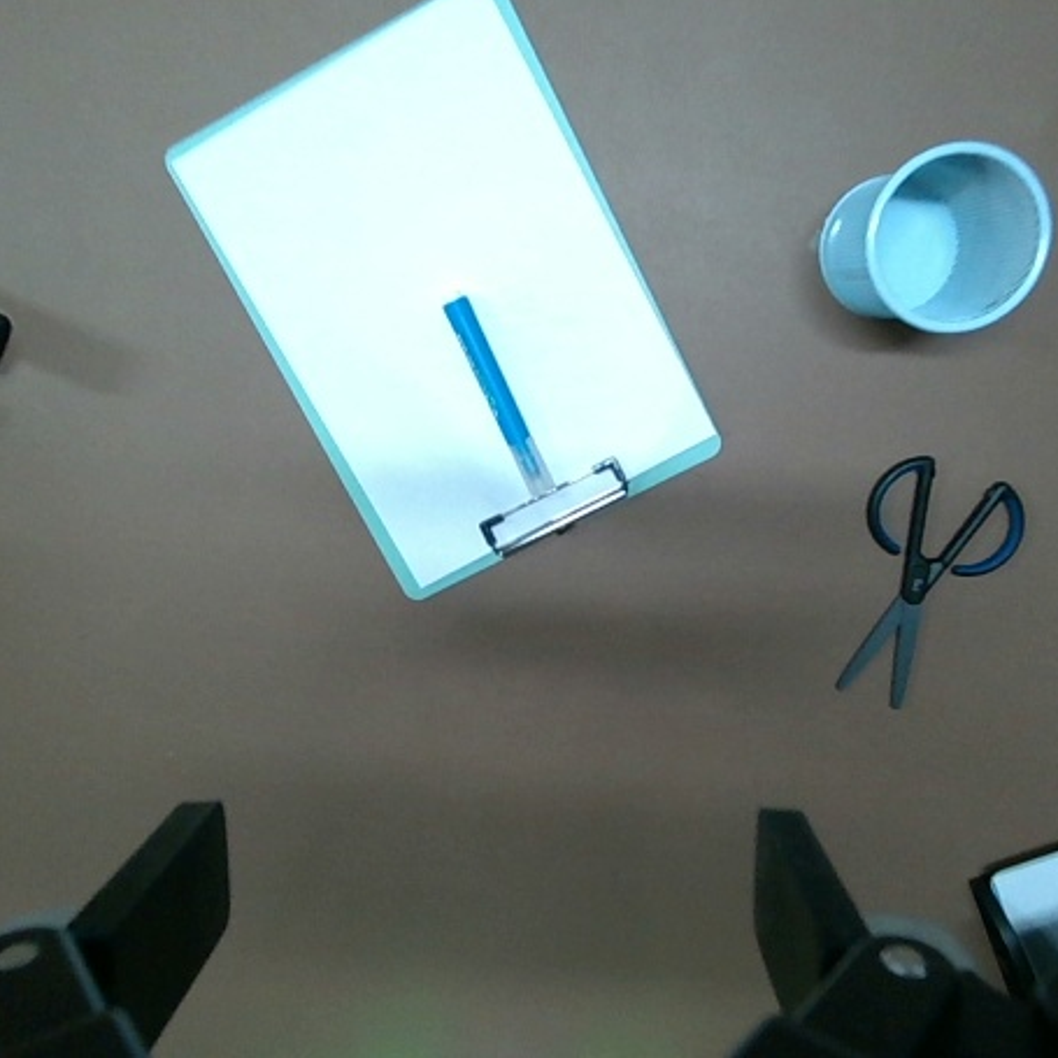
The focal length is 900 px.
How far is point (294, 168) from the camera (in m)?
0.53
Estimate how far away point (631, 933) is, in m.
0.62
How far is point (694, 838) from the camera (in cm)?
60.8
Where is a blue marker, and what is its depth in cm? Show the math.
Location: (463, 319)
Edges: (455, 301), (545, 493)
Size in the image = sqrt((545 - 455)**2 + (493 - 301)**2) = 212 px
True size ~ 12.7 cm
Distance = focal length * true size / size in the image = 900 * 12.7 / 212 = 53.9 cm
